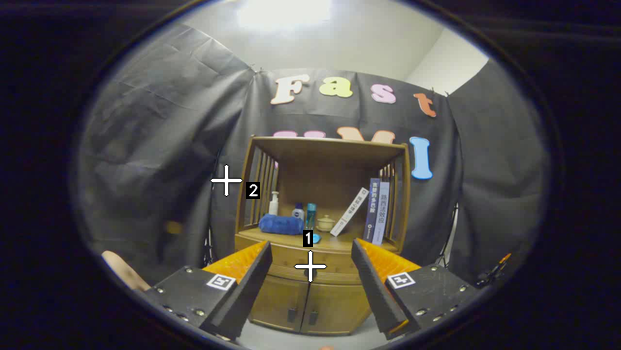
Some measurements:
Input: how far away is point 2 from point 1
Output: 27.6 inches
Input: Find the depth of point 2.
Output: 31.8 inches
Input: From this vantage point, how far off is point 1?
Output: 15.6 inches
